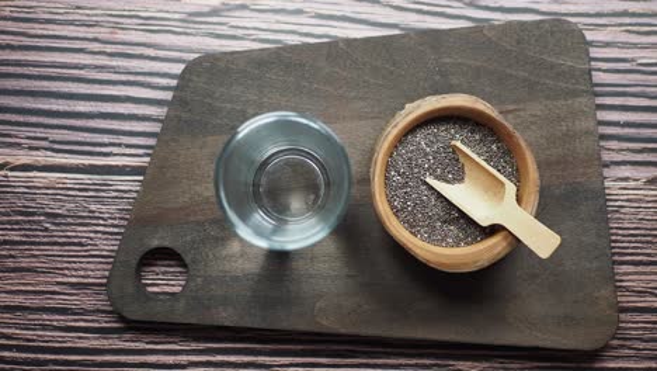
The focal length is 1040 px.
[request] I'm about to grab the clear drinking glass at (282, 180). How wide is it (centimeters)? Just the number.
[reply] 8.3
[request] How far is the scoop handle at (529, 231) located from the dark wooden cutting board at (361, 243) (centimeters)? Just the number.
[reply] 10.6
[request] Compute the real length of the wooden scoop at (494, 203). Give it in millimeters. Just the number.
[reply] 84
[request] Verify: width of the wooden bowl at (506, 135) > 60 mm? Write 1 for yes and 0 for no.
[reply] 1
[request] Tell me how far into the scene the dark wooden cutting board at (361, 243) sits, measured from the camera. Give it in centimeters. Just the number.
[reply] 64.1
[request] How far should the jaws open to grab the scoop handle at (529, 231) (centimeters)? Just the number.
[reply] 1.5
